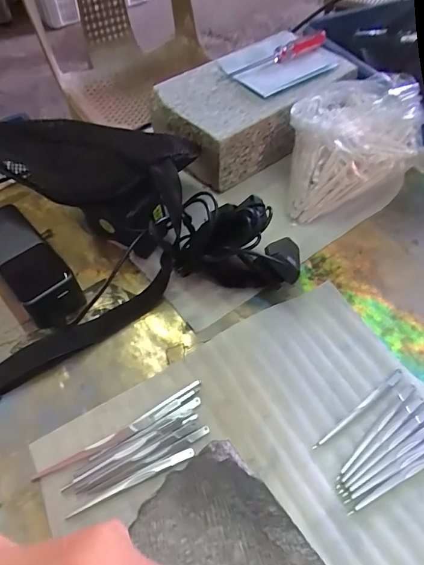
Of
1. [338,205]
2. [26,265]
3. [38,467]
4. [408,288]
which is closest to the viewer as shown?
[38,467]

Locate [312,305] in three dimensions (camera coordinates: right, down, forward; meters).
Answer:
(0.101, 0.023, 0.387)

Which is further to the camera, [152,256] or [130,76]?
[130,76]

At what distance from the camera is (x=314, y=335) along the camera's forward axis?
36.8 centimetres

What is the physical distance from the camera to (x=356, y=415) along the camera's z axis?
32.9 centimetres

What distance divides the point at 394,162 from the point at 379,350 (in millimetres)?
201

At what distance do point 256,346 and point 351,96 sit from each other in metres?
0.328

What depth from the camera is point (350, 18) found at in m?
0.588

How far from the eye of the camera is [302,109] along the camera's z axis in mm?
430

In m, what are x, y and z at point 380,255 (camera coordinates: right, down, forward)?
(0.187, -0.030, 0.429)

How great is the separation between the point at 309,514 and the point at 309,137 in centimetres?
35.2

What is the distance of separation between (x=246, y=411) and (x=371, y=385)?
0.116m

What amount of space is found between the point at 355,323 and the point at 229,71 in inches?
13.58

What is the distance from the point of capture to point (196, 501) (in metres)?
0.245

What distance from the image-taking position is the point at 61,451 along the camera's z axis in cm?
31.3

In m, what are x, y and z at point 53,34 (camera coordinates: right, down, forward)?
(-0.837, -1.312, 2.045)

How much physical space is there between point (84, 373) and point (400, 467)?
277mm

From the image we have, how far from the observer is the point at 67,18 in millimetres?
1932

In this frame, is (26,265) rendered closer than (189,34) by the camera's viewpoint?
Yes

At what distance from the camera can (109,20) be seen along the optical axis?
95.5 cm

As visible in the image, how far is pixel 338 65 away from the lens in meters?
0.501

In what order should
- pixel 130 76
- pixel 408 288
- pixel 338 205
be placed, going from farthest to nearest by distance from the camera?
pixel 130 76
pixel 338 205
pixel 408 288

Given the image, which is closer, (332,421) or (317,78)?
(332,421)
